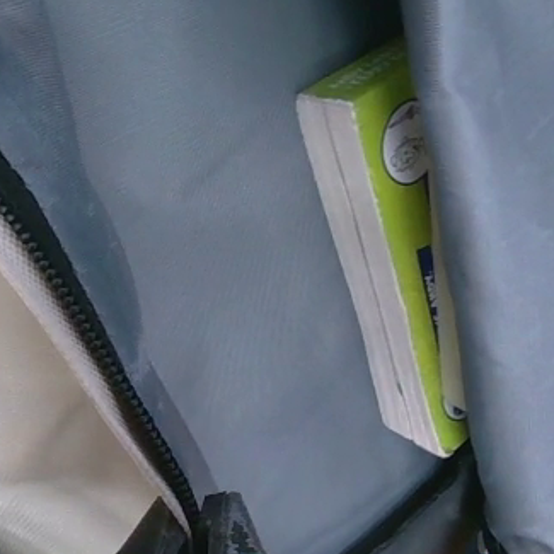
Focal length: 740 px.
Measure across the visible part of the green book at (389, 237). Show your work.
Physical size ≈ 13.1 cm
Endpoints: (347, 67), (444, 454)
Apparent size = √((444 - 347)² + (454 - 67)²) = 399 px
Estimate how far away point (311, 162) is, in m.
0.215
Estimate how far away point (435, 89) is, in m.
0.153
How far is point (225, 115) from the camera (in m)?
0.196
